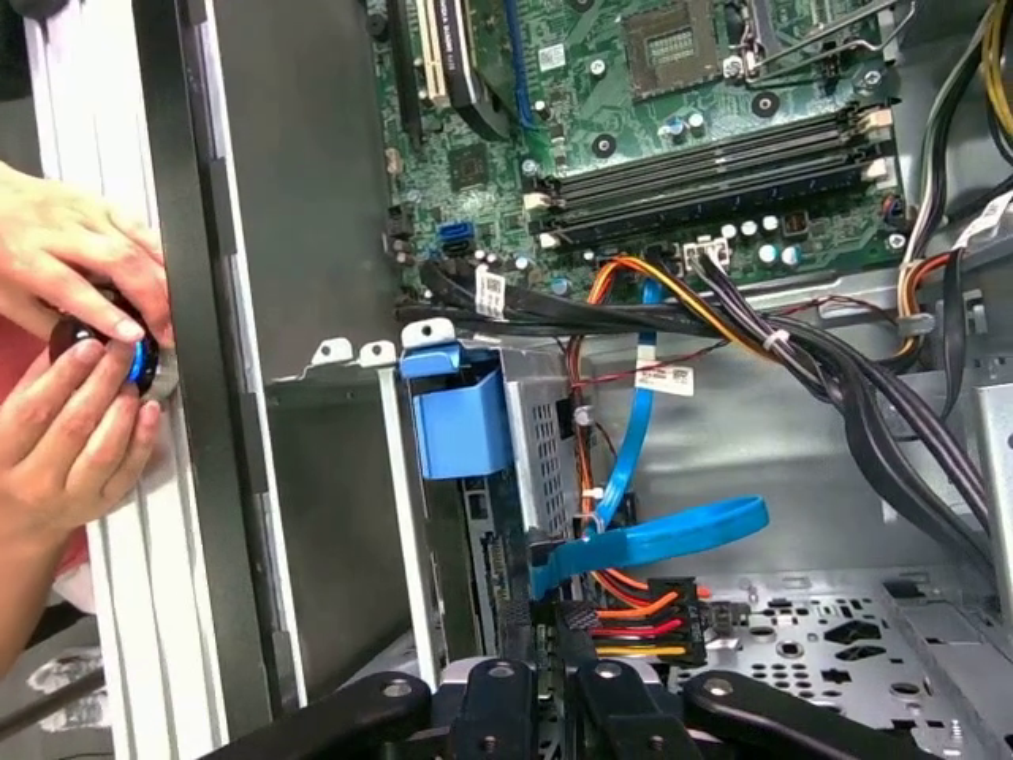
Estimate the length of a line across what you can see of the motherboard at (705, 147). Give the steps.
Physical span ≈ 24.3 cm
Edges: (386, 150), (891, 146)
Apparent span = sqrt((891 - 386)^2 + (150 - 146)^2) = 505 px
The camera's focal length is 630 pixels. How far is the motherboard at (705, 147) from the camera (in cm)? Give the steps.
Distance from the camera = focal length * physical span / apparent span = 630 * 24.3 / 505 = 30.3 cm
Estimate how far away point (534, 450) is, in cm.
20.6
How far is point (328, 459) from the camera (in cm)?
26.6
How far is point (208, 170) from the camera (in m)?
0.200
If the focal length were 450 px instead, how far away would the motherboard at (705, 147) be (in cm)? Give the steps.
Distance from the camera = focal length * physical span / apparent span = 450 * 24.3 / 505 = 21.7 cm
